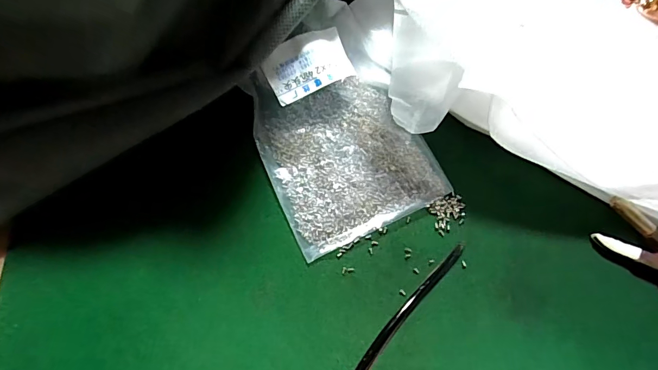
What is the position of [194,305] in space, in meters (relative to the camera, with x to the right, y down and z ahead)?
(-0.072, 0.065, 0.215)

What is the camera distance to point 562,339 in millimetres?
221

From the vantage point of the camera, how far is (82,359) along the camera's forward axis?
0.205m

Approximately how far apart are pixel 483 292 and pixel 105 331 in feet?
0.669

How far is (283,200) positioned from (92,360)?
0.127 metres

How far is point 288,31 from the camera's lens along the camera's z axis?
20.5 centimetres

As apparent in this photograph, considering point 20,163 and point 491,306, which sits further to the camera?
point 491,306

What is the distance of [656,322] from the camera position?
227 mm

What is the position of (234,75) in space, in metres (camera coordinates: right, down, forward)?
(-0.049, -0.057, 0.208)

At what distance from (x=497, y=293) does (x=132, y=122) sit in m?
0.214

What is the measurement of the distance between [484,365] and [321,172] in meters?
0.136

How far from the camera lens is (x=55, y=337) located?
0.674ft

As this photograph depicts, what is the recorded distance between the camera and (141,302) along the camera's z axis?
21.4cm

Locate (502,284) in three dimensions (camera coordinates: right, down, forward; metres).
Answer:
(0.097, 0.056, 0.225)

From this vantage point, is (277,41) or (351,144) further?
(351,144)

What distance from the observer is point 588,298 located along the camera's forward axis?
22.7cm

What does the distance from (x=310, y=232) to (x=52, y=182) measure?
0.433 ft

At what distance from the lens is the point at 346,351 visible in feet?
0.686

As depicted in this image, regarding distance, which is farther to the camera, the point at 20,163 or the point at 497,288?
the point at 497,288

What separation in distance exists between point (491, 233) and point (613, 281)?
0.242 feet

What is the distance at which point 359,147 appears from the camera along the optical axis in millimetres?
230
